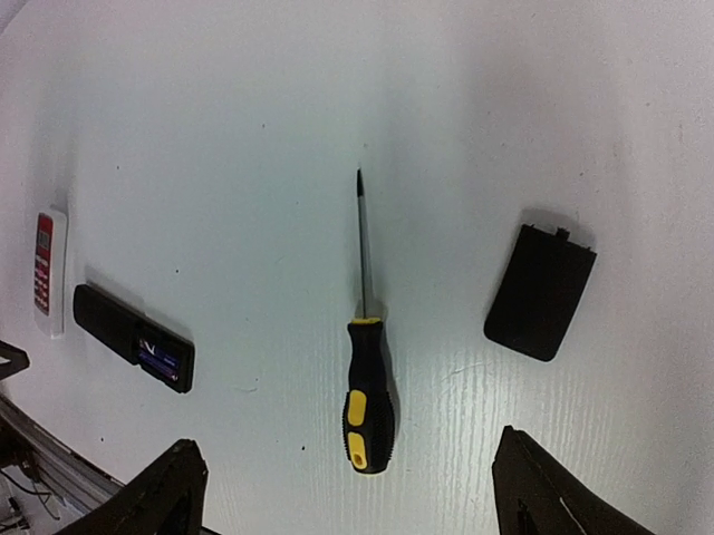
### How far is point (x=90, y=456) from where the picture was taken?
approximately 33.2 cm

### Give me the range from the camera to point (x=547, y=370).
approximately 16.5 cm

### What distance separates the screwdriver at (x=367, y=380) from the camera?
approximately 18.2 cm

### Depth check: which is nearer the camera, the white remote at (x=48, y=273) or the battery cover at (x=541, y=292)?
the battery cover

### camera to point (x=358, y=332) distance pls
approximately 18.5 cm

